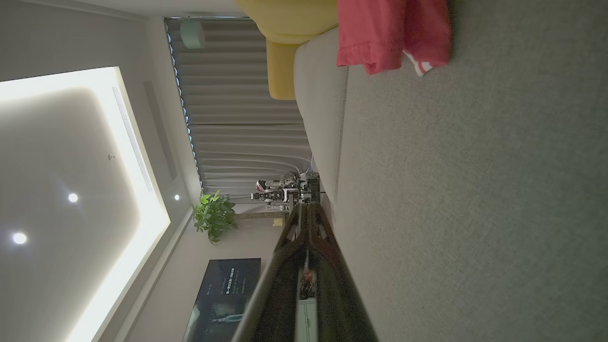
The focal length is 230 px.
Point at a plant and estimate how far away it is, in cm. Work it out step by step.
Pixel: (216, 216)
Edge pixels: (195, 228), (231, 202)
Size in the image = √((231 − 195)² + (228 − 202)²) = 44 px
Physical size ≈ 68.4 cm
Distance = focal length × physical size ÷ size in the image = 230 × 68.4 ÷ 44 = 357.5 cm
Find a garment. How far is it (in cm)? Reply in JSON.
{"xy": [392, 33], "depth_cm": 14.9}
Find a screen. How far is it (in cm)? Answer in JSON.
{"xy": [223, 294], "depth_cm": 289.7}
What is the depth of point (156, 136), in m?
3.441
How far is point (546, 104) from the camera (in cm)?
10.5
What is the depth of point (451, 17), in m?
0.150
